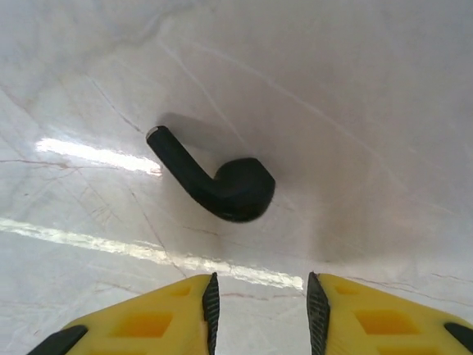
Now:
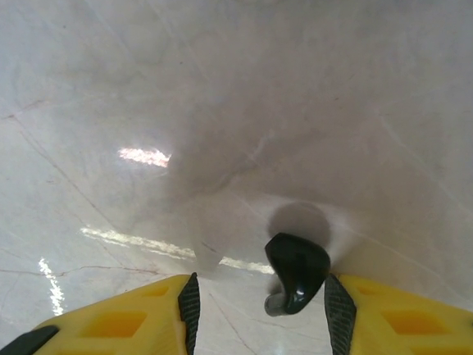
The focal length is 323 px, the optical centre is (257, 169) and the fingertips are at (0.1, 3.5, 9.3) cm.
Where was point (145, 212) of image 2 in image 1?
[52, 74]
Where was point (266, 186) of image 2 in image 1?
[203, 35]
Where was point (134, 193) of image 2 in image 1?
[38, 43]
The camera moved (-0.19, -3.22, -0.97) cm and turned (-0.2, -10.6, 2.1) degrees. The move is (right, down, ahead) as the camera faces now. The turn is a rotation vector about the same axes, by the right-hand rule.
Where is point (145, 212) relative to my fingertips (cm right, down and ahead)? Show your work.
Match in image 1: (52, 74)
Lens distortion: small
With the camera's turn undone = (52, 74) rotated by (0.2, 10.6, -2.1) degrees = (125, 87)
Disparity in y = 87 - 212 = -125 px
Pixels from centre = 87 - 169 = -82 px
Depth = (focal length × move down - pixels from centre × move ahead) / disparity = (323 × (-3.22) - (-82) × (-0.97)) / (-125) = (-1040.06 - 79.54) / (-125) = -1119.6 / (-125) = 9.0 cm
Right of the camera = (x - centre x) × depth / focal length = (145 - 257) × 9.0 / 323 = -3.1 cm
Down from the camera = (y - centre y) × depth / focal length = (212 - 169) × 9.0 / 323 = 1.2 cm
Offset = (right, down, depth) - fingertips = (-3.1, 1.2, 9.0) - (0.1, 3.5, 9.3) = (-3.2, -2.3, -0.3) cm
Between the fingers? no
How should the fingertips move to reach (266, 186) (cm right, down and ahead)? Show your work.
Match in image 1: (203, 35)
Lens distortion: small
With the camera's turn undone = (203, 35) rotated by (0.2, 10.6, -2.1) degrees = (258, 37)
Disparity in y = 37 - 186 = -149 px
Pixels from centre = 37 - 169 = -132 px
Depth = (focal length × move down - pixels from centre × move ahead) / disparity = (323 × (-3.22) - (-132) × (-0.97)) / (-149) = (-1040.06 - 128.04) / (-149) = -1168.1 / (-149) = 7.8 cm
Right of the camera = (x - centre x) × depth / focal length = (266 - 257) × 7.8 / 323 = 0.2 cm
Down from the camera = (y - centre y) × depth / focal length = (186 - 169) × 7.8 / 323 = 0.4 cm
Offset = (right, down, depth) - fingertips = (0.2, 0.4, 7.8) - (0.1, 3.5, 9.3) = (0.1, -3.1, -1.5) cm
Between the fingers? no
